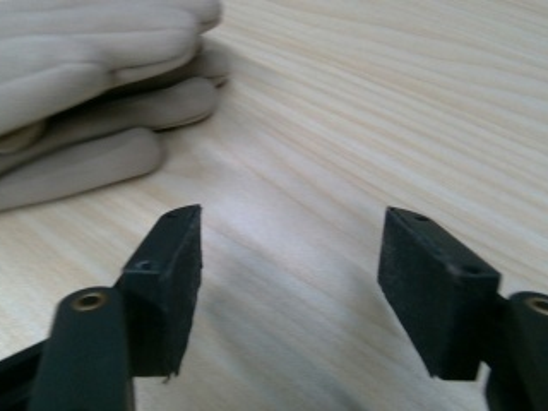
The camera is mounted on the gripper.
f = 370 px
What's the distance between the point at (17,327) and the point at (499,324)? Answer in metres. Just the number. 0.126
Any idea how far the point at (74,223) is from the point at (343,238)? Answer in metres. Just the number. 0.094
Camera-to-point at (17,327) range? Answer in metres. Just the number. 0.108
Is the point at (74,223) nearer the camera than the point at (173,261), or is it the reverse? point at (173,261)
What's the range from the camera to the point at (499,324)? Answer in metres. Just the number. 0.070
